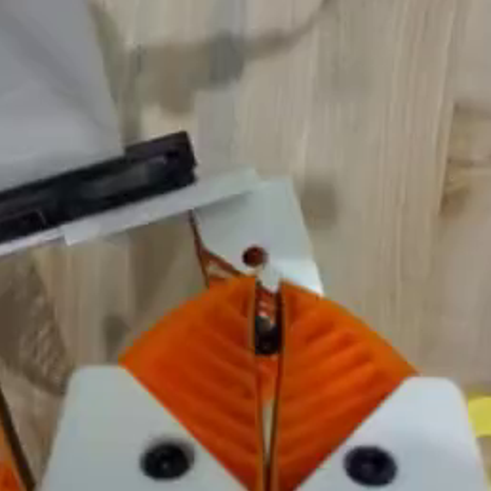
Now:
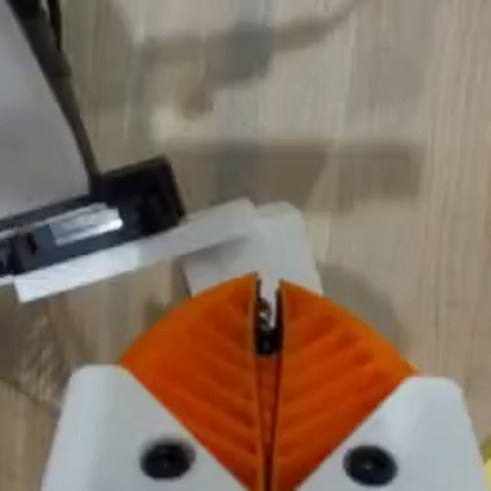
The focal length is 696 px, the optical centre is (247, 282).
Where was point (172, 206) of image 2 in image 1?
[190, 168]
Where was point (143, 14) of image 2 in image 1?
[133, 28]
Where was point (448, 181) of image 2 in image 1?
[399, 173]
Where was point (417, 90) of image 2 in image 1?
[372, 94]
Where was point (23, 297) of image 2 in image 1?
[69, 241]
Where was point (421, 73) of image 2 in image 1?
[375, 79]
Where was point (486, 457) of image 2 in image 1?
hidden
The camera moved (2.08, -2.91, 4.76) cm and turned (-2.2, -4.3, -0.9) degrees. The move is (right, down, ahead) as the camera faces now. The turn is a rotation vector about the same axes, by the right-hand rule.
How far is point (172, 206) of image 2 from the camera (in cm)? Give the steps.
Same point in image 1: (190, 168)
Lens distortion: small
Corrected for the turn = (190, 168) rotated by (2.2, 4.3, 0.9) degrees = (244, 140)
Parallax in x = 244 − 172 = 72 px
Pixels from centre = 244 − 247 = -3 px
Depth = (focal length × move right − pixels from centre × move ahead) / parallax = (696 × 2.08 − (-3) × 4.76) / 72 = (1447.68 − (-14.28)) / 72 = 1461.96 / 72 = 20.3 cm
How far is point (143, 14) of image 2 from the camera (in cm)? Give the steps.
Same point in image 1: (133, 28)
Lens distortion: small
Corrected for the turn = (133, 28) rotated by (2.2, 4.3, 0.9) degrees = (189, -2)
Parallax in x = 189 − 143 = 46 px
Pixels from centre = 189 − 247 = -58 px
Depth = (focal length × move right − pixels from centre × move ahead) / parallax = (696 × 2.08 − (-58) × 4.76) / 46 = (1447.68 − (-276.08)) / 46 = 1723.76 / 46 = 37.5 cm
